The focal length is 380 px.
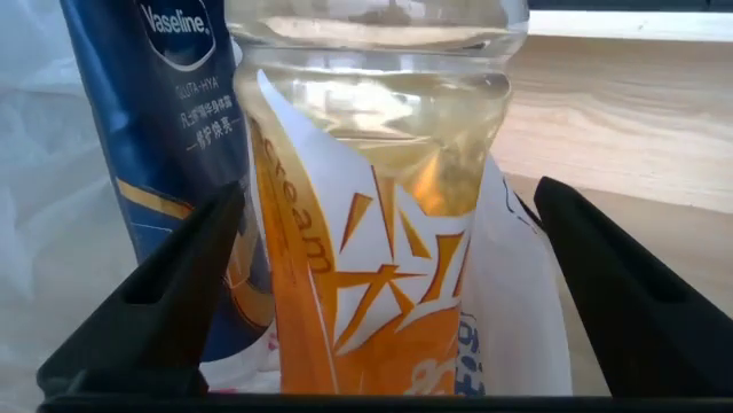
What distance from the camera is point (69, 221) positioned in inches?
7.19

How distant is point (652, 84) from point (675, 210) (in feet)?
0.463

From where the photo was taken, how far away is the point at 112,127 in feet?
0.394

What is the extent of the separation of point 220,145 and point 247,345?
0.317 ft

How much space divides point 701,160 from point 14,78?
1.757 ft

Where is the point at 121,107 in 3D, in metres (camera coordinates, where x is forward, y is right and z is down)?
(0.119, -0.078, -0.032)

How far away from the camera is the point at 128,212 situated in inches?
5.25

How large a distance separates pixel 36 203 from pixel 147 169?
0.085 meters

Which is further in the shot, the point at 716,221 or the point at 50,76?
the point at 716,221

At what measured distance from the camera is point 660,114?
376 mm

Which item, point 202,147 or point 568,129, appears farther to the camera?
point 568,129

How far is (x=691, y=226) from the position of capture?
401 mm

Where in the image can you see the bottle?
[378, 207]

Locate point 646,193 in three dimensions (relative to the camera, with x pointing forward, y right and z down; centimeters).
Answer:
(40.7, 31.0, -1.4)

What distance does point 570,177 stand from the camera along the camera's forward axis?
43.4cm

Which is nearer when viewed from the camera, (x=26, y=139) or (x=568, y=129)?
(x=26, y=139)

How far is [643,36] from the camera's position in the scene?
276 millimetres

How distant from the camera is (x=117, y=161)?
125 millimetres

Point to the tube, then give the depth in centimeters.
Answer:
(159, 126), 12.9 centimeters
